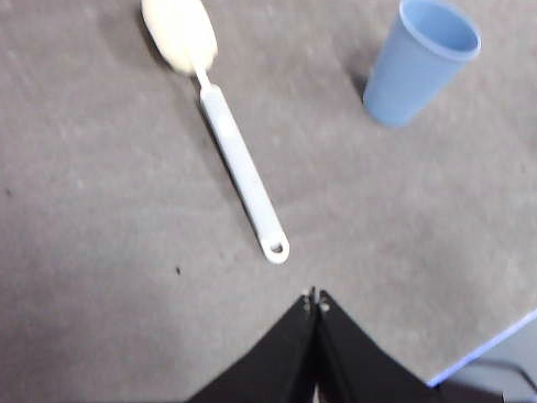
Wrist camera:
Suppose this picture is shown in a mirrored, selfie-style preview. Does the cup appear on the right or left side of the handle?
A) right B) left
B
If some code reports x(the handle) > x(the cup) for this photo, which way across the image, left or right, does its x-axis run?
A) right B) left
B
